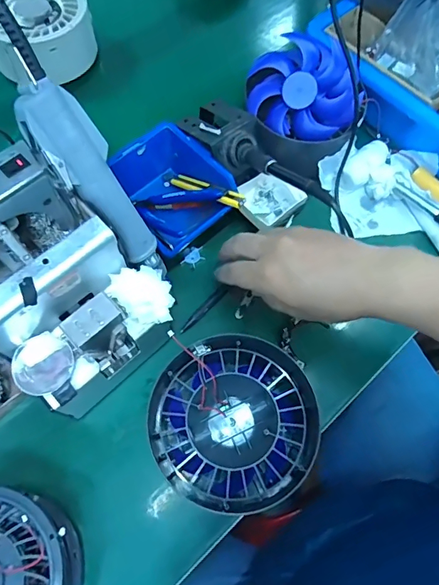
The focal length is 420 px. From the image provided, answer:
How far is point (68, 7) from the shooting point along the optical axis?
54.5 centimetres

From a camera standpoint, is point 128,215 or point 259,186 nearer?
point 128,215

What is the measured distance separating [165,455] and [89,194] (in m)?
0.221

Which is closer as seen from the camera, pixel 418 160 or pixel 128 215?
pixel 128 215

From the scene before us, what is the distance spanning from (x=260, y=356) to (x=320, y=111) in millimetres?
283

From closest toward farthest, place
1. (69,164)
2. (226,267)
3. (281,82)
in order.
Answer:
(69,164) < (226,267) < (281,82)

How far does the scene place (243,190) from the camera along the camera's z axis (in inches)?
19.55

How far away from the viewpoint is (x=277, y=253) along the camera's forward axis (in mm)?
362

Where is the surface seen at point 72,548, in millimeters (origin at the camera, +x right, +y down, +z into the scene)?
(-124, 216, 355)

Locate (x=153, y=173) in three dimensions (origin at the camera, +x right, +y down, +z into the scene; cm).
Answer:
(-7.8, -14.2, 50.0)

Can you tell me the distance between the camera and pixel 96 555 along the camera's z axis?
0.368 meters

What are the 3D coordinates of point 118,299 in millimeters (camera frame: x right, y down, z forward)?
(-86, 6, 356)

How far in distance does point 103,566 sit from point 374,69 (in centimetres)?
59.1

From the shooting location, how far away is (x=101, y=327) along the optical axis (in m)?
0.342

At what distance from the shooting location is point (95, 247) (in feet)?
1.052

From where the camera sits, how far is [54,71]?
53.9cm

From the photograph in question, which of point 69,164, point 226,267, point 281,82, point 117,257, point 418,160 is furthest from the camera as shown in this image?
point 418,160

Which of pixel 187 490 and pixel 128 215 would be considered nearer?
pixel 187 490

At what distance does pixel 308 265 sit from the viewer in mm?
353

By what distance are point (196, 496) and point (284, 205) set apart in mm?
318

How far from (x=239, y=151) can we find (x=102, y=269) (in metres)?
0.204

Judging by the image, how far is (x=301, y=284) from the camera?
35.8 cm

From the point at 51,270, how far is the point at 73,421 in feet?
0.523
